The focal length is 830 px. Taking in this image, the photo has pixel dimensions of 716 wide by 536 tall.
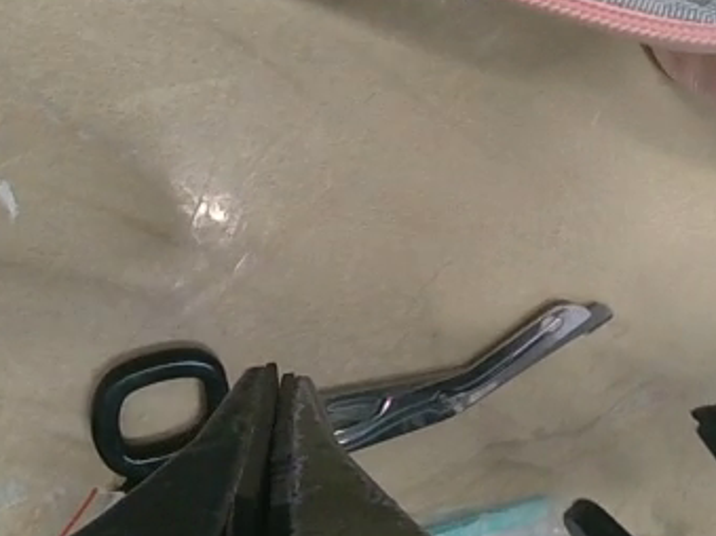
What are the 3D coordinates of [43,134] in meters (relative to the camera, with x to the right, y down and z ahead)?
(-0.062, -0.026, 0.159)

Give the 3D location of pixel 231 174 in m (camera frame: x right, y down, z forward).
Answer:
(-0.028, -0.021, 0.178)

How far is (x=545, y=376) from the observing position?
24.3cm

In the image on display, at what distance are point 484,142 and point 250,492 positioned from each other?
133mm

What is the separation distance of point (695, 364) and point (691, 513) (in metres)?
0.07

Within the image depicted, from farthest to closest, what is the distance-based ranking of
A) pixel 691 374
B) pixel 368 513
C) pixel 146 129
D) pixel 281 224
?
pixel 691 374
pixel 281 224
pixel 146 129
pixel 368 513

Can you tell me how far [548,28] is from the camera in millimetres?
197

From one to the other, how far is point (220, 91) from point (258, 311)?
53 millimetres

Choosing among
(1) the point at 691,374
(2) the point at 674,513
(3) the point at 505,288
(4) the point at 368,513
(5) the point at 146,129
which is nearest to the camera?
(4) the point at 368,513

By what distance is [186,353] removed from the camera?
189 millimetres

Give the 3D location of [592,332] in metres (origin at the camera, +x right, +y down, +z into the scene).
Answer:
(0.068, 0.019, 0.243)

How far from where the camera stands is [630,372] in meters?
0.26

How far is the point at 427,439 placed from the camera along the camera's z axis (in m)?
0.23

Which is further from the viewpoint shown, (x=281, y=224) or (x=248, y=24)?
(x=281, y=224)

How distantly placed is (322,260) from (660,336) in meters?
0.12

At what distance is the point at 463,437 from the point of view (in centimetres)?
23.9

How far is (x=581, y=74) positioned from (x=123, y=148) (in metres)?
0.11

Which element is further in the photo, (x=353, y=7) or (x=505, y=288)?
(x=505, y=288)

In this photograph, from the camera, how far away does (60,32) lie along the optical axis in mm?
153

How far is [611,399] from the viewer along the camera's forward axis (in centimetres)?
25.8

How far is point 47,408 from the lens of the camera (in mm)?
182

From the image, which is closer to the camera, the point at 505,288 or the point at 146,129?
the point at 146,129

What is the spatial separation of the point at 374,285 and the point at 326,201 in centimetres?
2.7
